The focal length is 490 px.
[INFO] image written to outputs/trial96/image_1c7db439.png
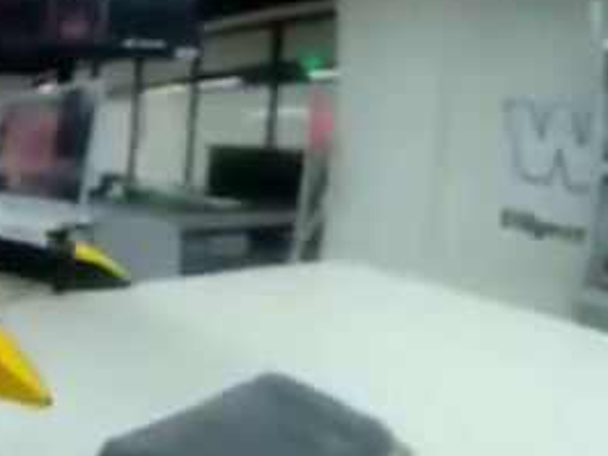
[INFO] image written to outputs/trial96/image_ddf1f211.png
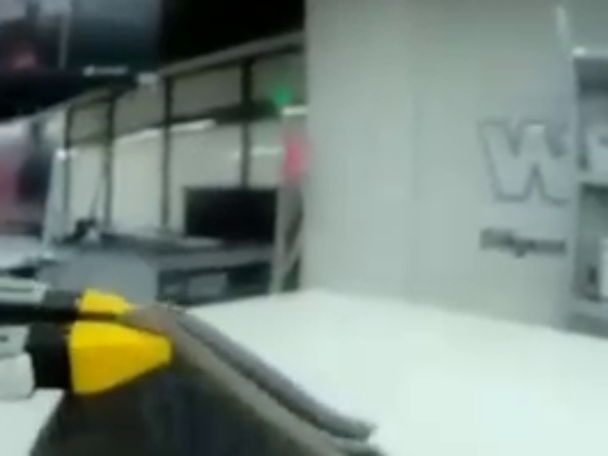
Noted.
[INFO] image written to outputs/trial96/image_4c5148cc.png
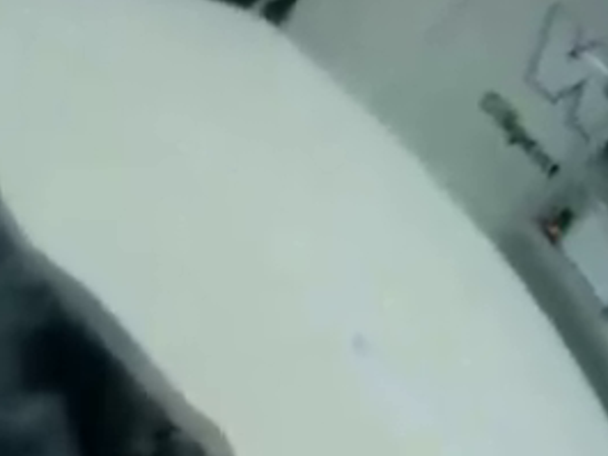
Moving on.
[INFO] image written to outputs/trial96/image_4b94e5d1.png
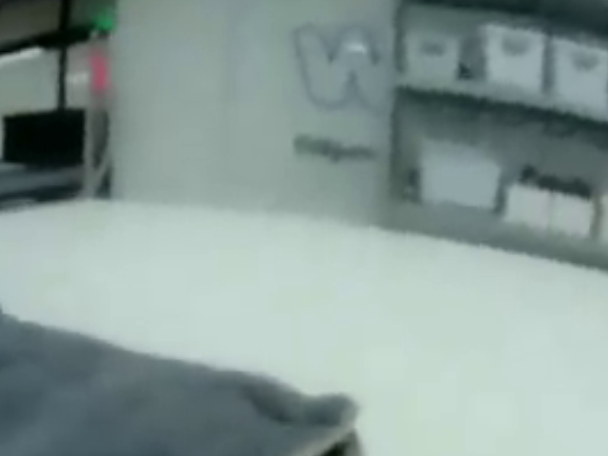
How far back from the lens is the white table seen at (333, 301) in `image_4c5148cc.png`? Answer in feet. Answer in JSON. {"estimate_ft": 1.2}
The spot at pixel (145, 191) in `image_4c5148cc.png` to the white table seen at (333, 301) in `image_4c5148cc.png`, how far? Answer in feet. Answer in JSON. {"estimate_ft": 0.5}
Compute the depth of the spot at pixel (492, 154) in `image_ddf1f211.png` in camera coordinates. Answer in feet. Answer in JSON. {"estimate_ft": 8.9}
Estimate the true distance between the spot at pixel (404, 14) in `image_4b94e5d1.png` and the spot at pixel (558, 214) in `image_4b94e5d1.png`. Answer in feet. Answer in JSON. {"estimate_ft": 4.3}
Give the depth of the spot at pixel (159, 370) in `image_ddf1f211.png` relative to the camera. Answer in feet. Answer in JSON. {"estimate_ft": 0.7}
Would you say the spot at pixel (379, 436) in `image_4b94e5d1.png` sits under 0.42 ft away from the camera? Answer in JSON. {"estimate": false}
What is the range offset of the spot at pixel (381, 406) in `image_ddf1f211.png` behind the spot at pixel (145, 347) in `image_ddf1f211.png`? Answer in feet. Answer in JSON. {"estimate_ft": 1.1}
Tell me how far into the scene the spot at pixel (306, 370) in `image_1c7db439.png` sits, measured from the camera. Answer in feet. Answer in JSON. {"estimate_ft": 1.9}
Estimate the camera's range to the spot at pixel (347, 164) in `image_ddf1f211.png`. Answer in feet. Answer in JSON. {"estimate_ft": 9.7}
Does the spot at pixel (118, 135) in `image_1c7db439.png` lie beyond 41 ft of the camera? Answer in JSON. {"estimate": false}
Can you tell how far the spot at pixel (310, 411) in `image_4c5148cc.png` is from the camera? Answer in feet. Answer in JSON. {"estimate_ft": 0.8}
